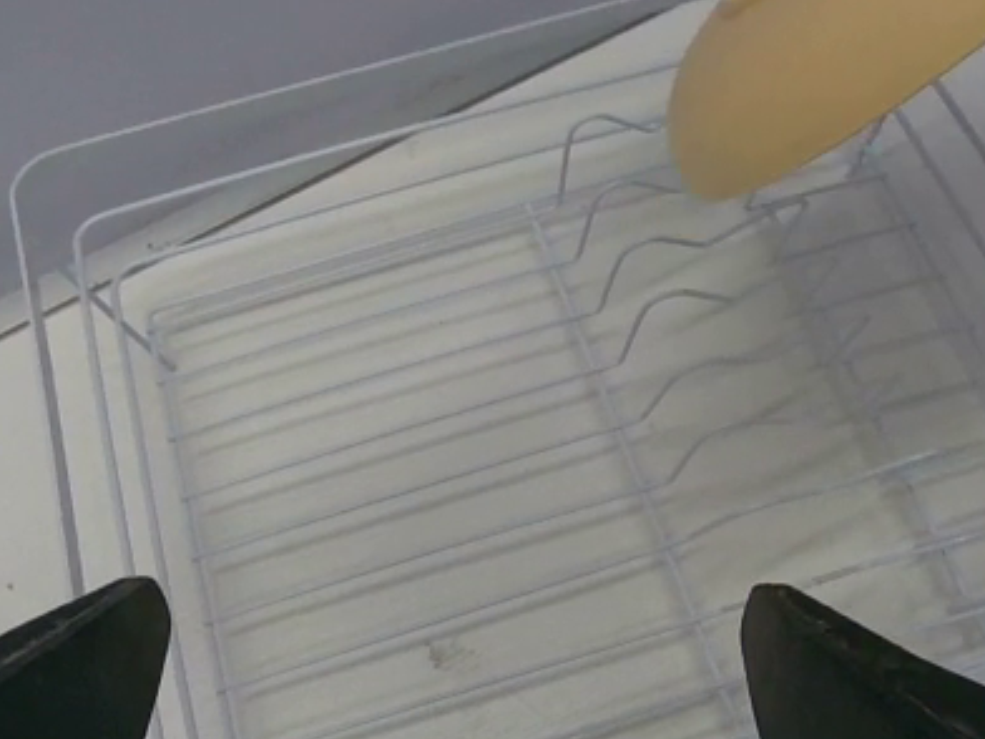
Q1. Please report the left/right offset of the plate located at column 903, row 1 from the gripper. Use cm.
A1. Right 9 centimetres

Q2. How far must the jaws travel forward to reach the level of the plate located at column 903, row 1 (cm)?
A2. Around 12 centimetres

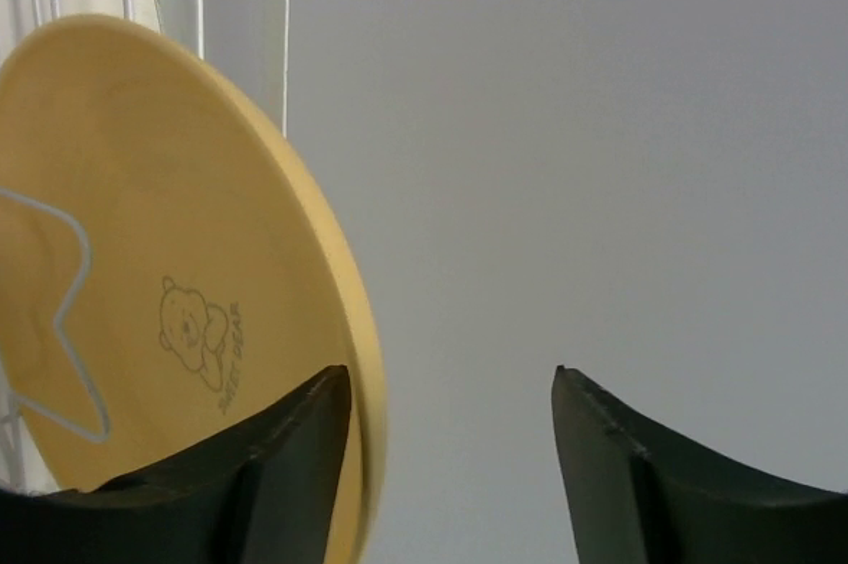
Q3. Please report the left/right offset of the yellow plate located at column 166, row 285 from the gripper. Use cm.
A3. Left 9 centimetres

Q4. How far must the jaws travel forward to reach the level of the yellow plate located at column 166, row 285 (cm)?
A4. Around 4 centimetres

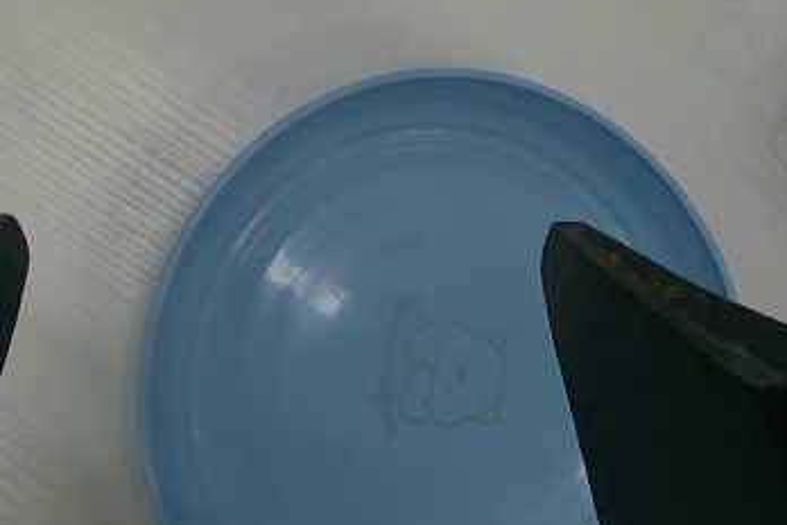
Q5. Please report the left/right offset of the blue plate located at column 417, row 374 from the gripper. Use cm.
A5. Right 4 centimetres

Q6. How far must the jaws travel forward to reach the level of the blue plate located at column 417, row 374 (cm)?
A6. Around 4 centimetres

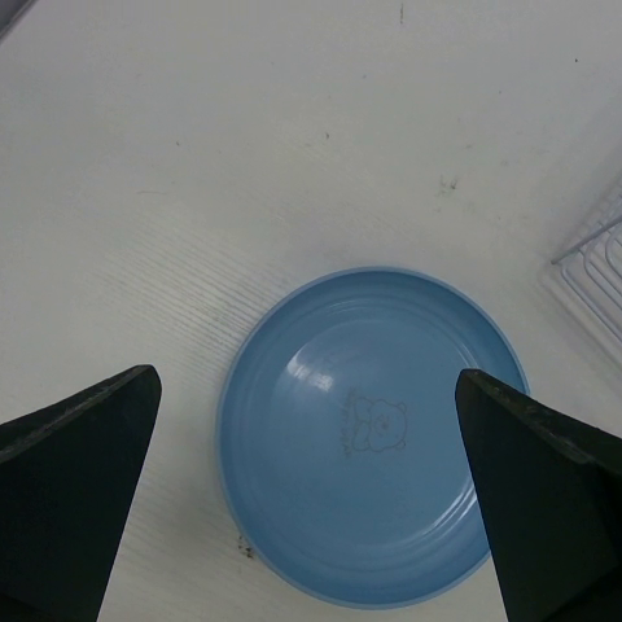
Q7. Please report the left/right offset of the light blue plate located at column 371, row 434 from the gripper. Use cm.
A7. Right 3 centimetres

Q8. How far must the jaws travel forward to reach the level of the light blue plate located at column 371, row 434 (cm)?
A8. Around 6 centimetres

